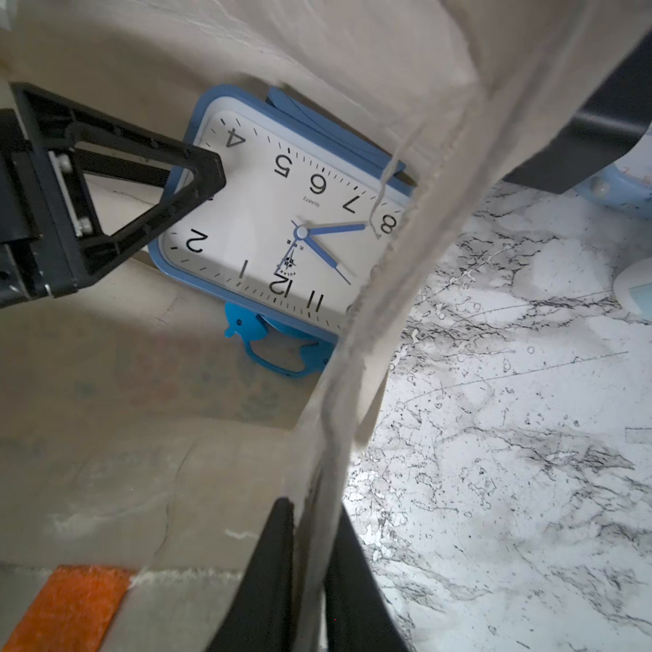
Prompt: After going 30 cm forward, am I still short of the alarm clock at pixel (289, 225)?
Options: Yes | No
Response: No

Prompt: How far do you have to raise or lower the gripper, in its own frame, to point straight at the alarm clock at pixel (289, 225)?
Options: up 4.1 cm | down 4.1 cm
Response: up 4.1 cm

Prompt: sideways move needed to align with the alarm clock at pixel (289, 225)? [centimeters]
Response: left 1.3 cm

